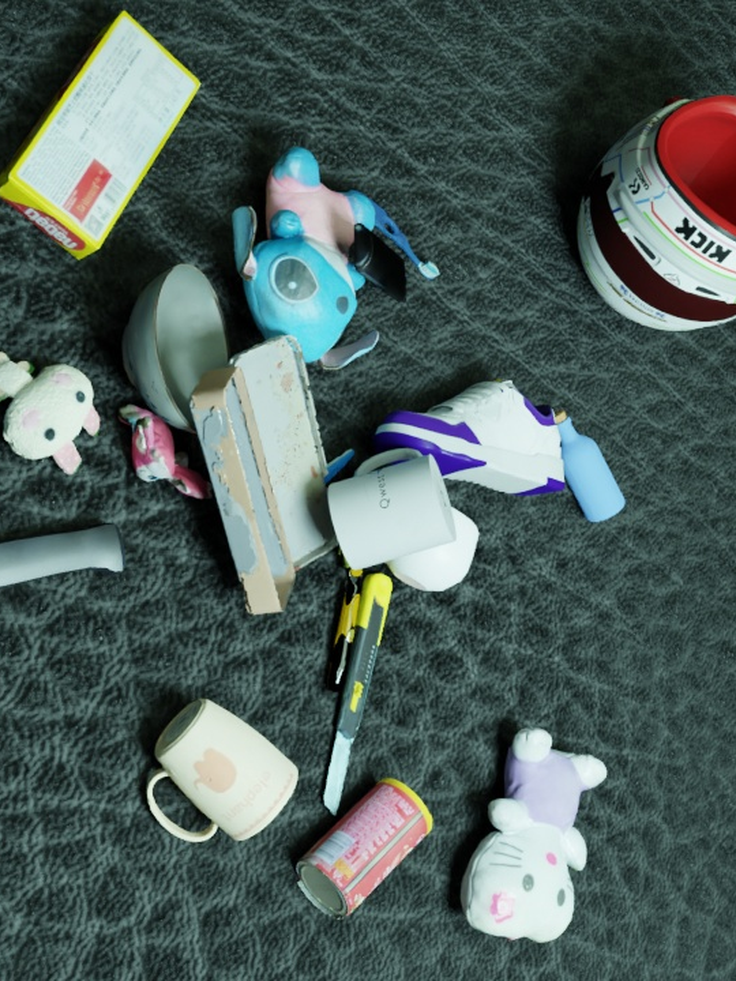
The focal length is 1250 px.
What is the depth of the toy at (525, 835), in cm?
127.6
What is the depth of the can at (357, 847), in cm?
115.8
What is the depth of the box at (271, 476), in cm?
110.2
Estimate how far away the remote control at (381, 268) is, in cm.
119.4
